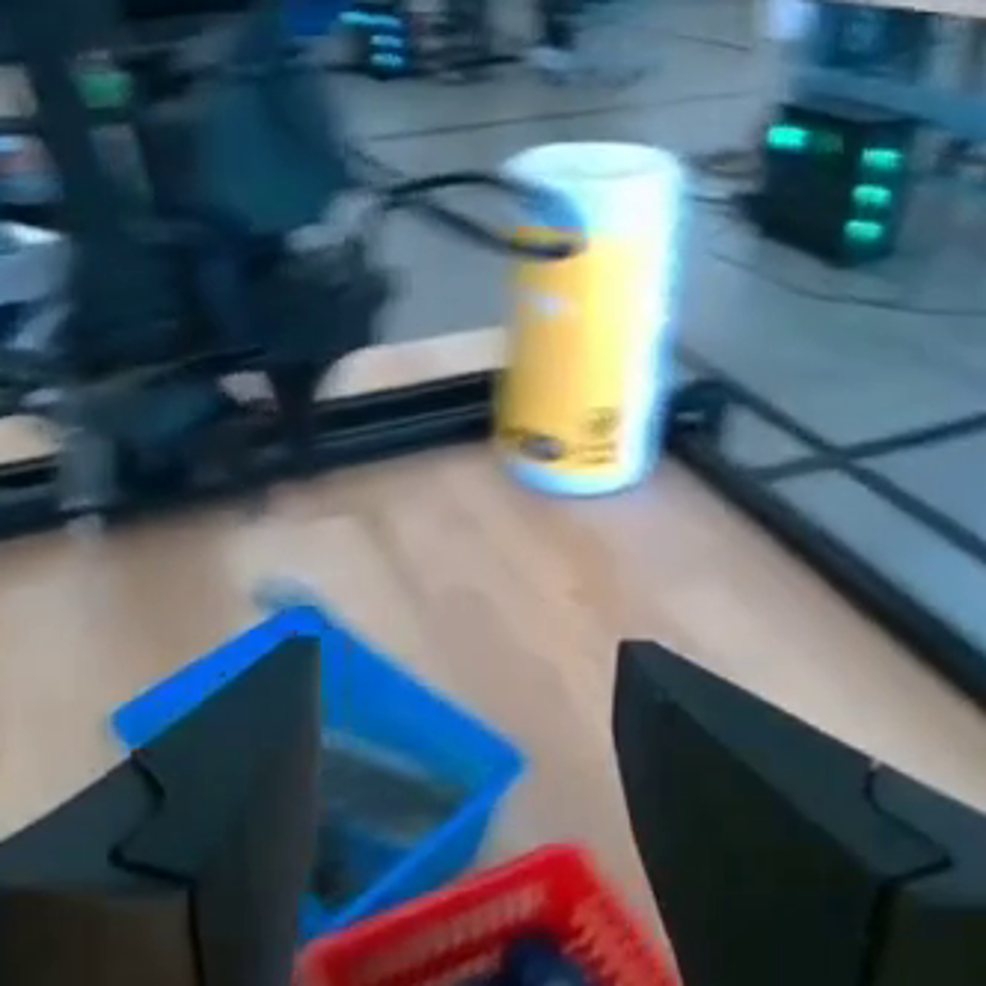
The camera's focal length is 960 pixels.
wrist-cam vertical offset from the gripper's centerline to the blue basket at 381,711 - Down: 18.6cm
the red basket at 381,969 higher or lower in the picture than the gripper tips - Lower
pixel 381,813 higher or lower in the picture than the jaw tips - Lower
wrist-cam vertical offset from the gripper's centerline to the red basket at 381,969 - Down: 21.5cm
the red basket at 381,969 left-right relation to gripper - Left
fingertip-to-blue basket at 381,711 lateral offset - Left: 1.4cm
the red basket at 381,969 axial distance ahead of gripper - 16.9cm
